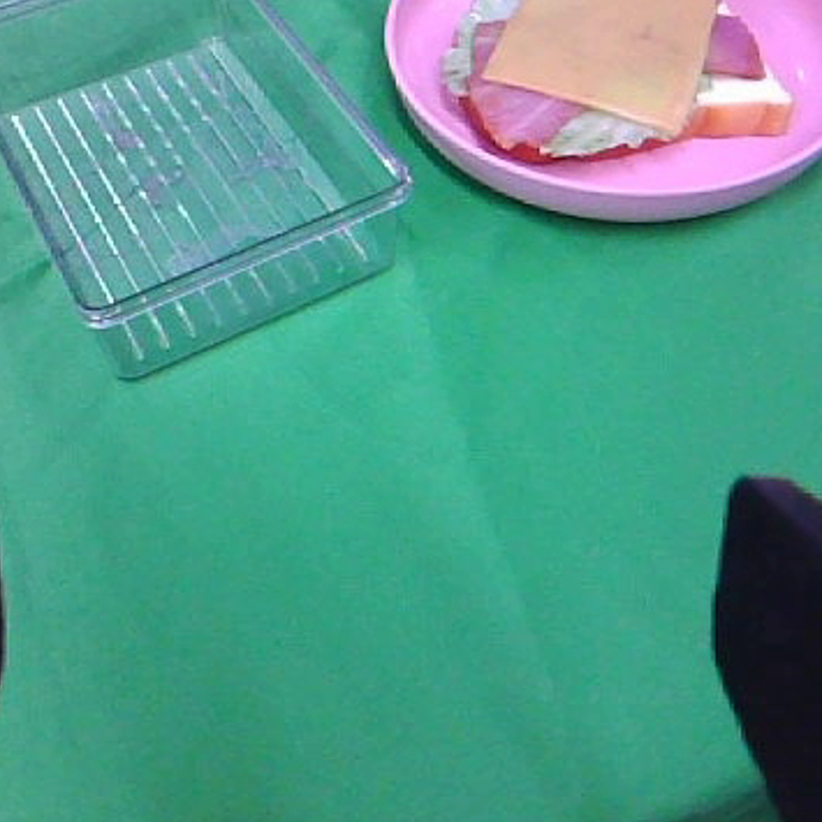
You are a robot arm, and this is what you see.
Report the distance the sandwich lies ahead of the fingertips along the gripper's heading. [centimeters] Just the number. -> 39.3
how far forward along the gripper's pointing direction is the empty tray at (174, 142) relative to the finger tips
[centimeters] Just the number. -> 40.3
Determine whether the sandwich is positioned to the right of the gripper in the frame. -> Yes
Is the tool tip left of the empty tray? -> No
